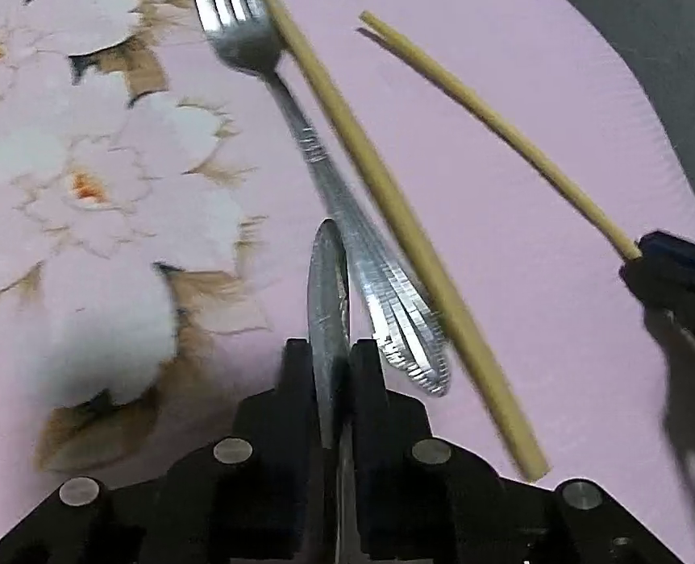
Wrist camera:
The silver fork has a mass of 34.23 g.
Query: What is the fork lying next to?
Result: The fork is lying next to a light wooden stick on the pink surface.
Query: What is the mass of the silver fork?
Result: 34.23 g
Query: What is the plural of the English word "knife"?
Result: Knives
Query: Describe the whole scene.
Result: A black gripper holds a thin metal object with a rounded tip over a pink surface printed with large pale flowers. A silver fork and two thin wooden sticks lie on the surface. A dark object is partly visible at the right edge, by the end of one stick.
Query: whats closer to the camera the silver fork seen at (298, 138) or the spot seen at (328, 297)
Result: spot seen at (328, 297)
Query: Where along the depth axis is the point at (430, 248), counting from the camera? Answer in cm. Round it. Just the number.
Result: 14
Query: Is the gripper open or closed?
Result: Closed around a metal object
